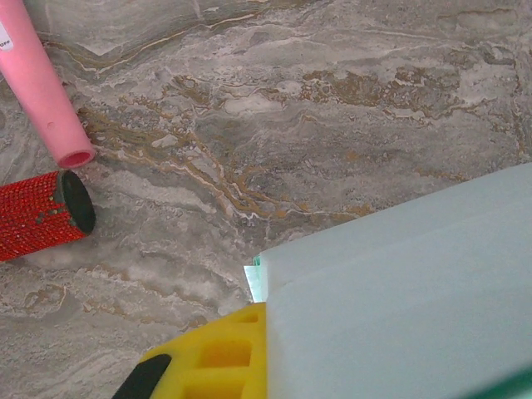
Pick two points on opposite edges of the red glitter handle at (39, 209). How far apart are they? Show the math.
True span ≈ 3.7 cm
Edges: (30, 177), (50, 246)
Apparent span = √((50 - 30)² + (246 - 177)²) = 72 px
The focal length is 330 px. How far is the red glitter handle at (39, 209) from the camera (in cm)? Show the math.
Distance from the camera = focal length · true span / apparent span = 330 · 3.7 / 72 = 17.0 cm
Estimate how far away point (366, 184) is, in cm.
21.4
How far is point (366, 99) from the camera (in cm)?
23.2
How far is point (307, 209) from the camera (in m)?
0.21
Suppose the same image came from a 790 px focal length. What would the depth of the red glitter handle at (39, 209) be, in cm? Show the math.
Distance from the camera = focal length · true span / apparent span = 790 · 3.7 / 72 = 40.6 cm
